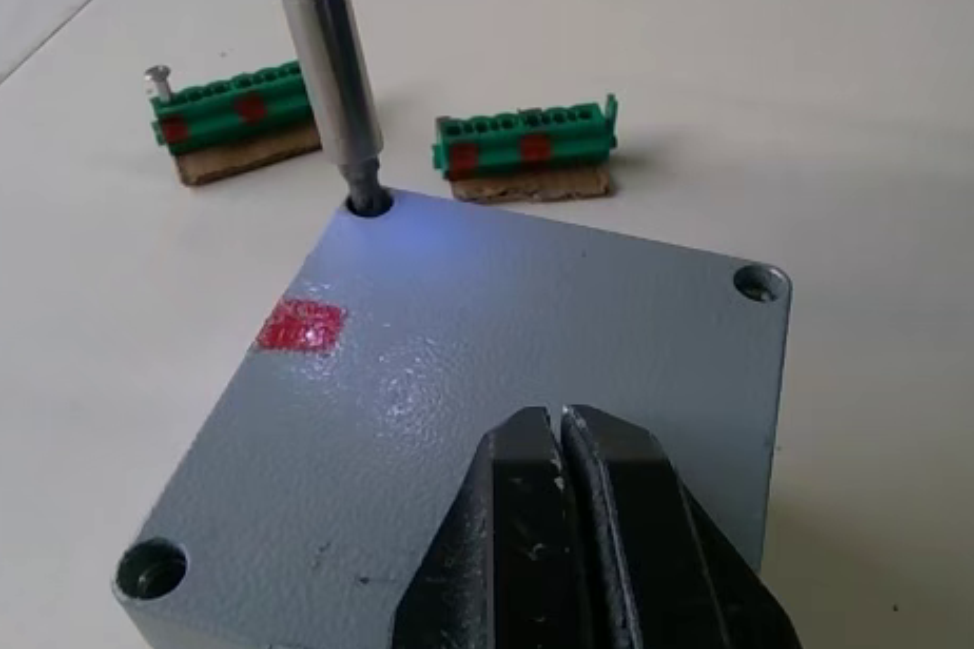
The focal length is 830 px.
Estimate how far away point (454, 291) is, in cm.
12.5
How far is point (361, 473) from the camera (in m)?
0.106
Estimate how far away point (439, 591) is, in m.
0.070
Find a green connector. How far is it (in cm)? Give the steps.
Location: (513, 142)
Endpoints: (433, 151), (613, 128)
Span in the image = sqrt((613 - 433)**2 + (151 - 128)**2) = 181 px
Real span ~ 4.8 cm
Distance from the camera = focal length * real span / span in the image = 830 * 4.8 / 181 = 22.0 cm
